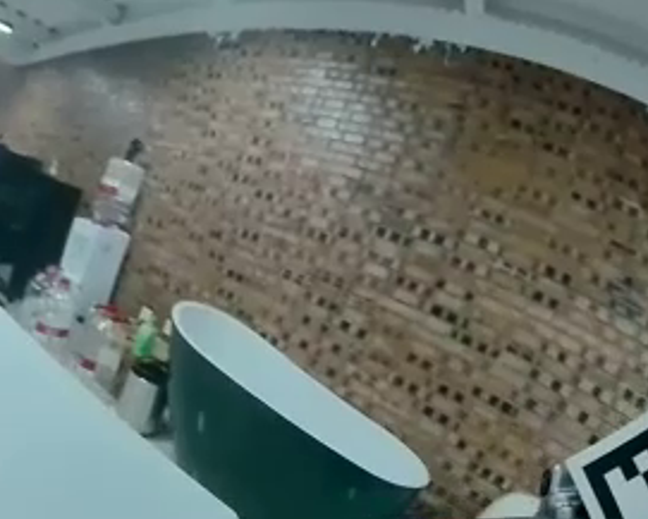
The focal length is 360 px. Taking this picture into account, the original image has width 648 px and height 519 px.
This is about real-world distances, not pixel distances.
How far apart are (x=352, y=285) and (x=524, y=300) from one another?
2.513 feet

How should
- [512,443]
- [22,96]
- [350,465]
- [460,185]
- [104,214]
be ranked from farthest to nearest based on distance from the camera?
[22,96]
[104,214]
[460,185]
[512,443]
[350,465]

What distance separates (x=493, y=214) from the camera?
1659 mm

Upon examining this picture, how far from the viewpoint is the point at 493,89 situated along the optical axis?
1.769 metres

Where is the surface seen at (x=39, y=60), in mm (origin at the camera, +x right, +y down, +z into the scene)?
(-3175, -2642, 3445)

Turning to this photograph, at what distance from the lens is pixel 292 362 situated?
1.786m

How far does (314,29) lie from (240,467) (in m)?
2.389

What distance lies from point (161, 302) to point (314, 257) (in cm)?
103.9

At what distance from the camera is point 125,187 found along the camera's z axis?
212.6cm

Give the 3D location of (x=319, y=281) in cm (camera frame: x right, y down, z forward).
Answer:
(-2.1, 10.6, 183.9)

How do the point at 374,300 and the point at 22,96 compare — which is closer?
the point at 374,300

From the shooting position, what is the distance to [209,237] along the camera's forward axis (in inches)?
82.60

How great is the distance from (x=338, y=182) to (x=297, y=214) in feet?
0.850

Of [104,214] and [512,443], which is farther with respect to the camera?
[104,214]

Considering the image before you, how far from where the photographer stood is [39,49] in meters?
3.491

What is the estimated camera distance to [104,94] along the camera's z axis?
2.760 meters

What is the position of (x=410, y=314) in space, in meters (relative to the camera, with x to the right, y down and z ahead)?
(0.395, 0.240, 1.676)

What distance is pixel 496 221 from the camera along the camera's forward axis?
164.9cm

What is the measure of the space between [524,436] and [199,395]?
1.374 meters

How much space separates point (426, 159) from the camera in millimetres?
1800

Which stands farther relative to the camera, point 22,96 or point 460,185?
point 22,96

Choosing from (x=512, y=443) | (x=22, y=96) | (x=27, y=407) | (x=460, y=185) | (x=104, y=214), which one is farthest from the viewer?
(x=22, y=96)

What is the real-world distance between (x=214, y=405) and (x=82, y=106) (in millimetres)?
3171
